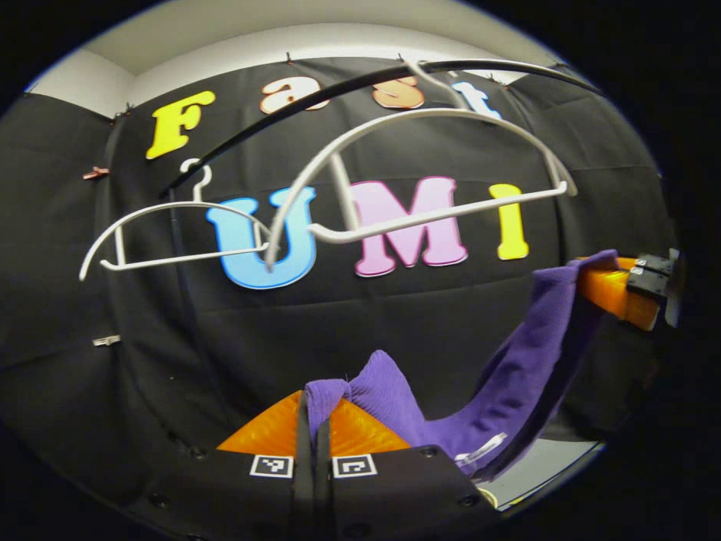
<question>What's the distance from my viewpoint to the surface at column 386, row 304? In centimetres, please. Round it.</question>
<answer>I'd estimate 69 centimeters.</answer>
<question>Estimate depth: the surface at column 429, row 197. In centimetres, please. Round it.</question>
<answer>Estimated at 69 centimeters.</answer>
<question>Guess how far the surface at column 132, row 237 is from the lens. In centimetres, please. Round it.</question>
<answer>Close to 57 centimeters.</answer>
